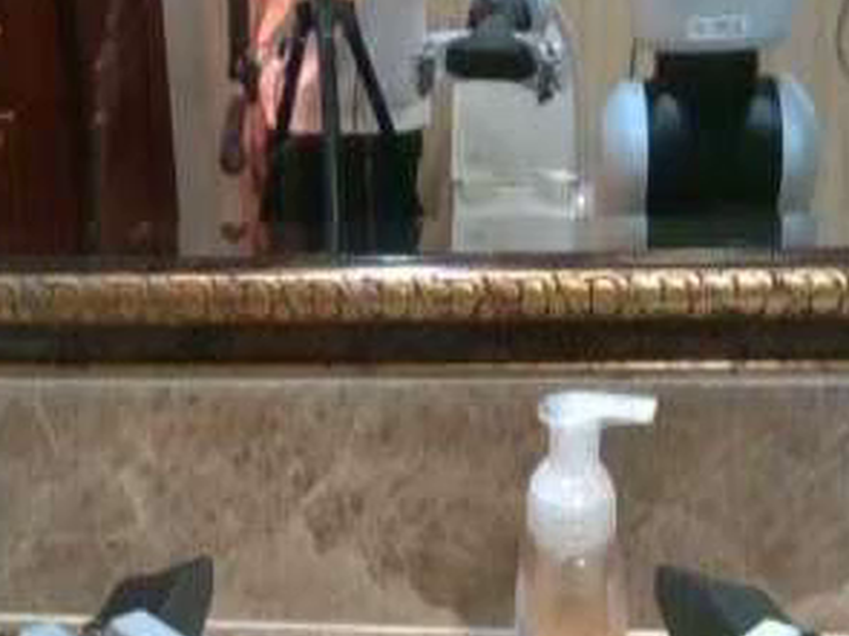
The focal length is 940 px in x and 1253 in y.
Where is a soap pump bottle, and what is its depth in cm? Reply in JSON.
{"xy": [571, 582], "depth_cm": 45.7}
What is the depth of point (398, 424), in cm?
57.7
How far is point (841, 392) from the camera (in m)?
0.545
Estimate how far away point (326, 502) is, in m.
0.593
